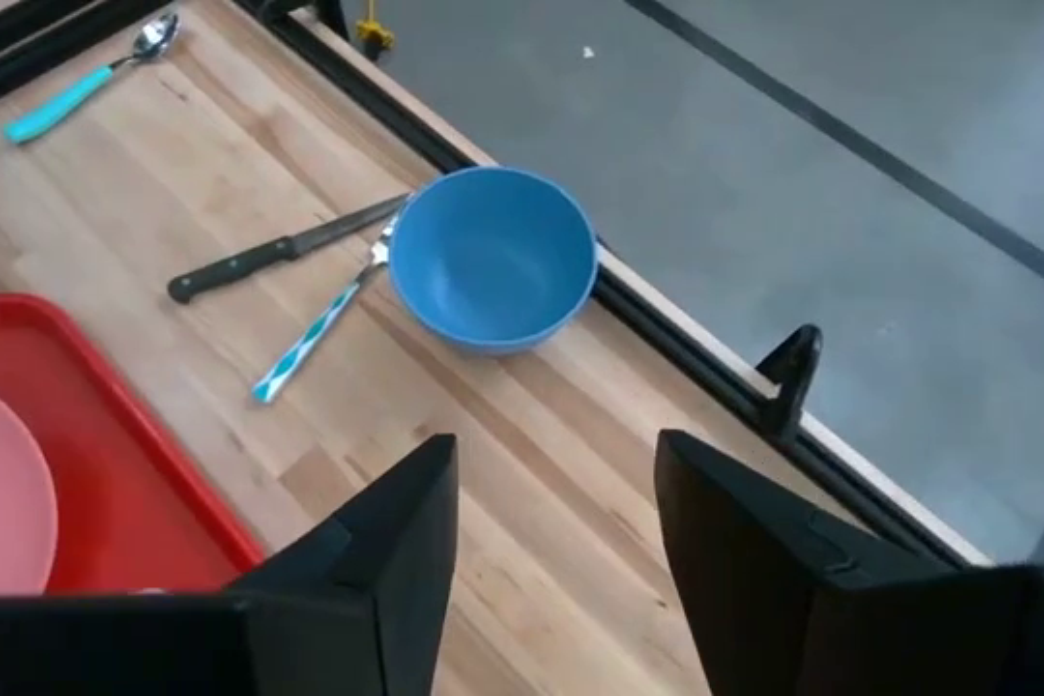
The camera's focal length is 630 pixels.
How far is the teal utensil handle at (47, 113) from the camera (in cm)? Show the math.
True size ≈ 10.6 cm
Edges: (9, 138), (111, 75)
Size in pixels = √((111 − 9)² + (138 − 75)²) = 120 px
Distance = focal length × true size ÷ size in pixels = 630 × 10.6 ÷ 120 = 55.6 cm
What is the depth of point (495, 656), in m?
0.411
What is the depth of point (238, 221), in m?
0.539
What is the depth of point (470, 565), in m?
0.433
